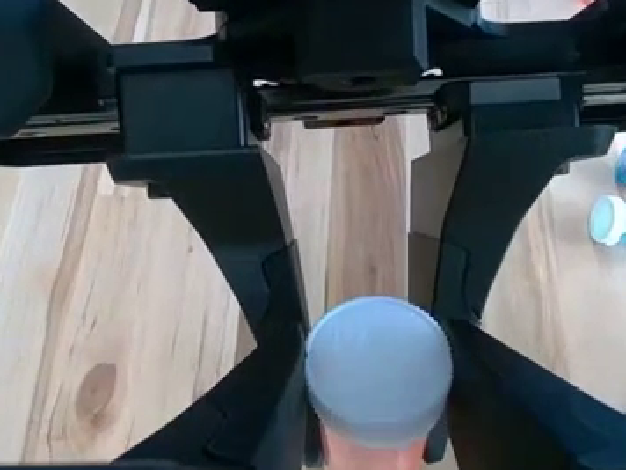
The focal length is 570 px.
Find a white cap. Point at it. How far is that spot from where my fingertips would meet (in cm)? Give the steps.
Where the fingertips would meet: pixel (380, 344), depth ≈ 10.9 cm
White cap: pixel (377, 345), depth ≈ 9.7 cm
Forward = object depth − fingertip depth = 9.7 − 10.9 = -1.2 cm
Right of the fingertips ≈ -0.2 cm
Down from the fingertips ≈ -0.2 cm
Total distance = √(forward² + right² + down²) = √((-1.2)² + (-0.2)² + (-0.2)²) = 1.2 cm
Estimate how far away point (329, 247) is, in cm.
31.8
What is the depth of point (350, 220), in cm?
32.5
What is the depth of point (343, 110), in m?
0.123
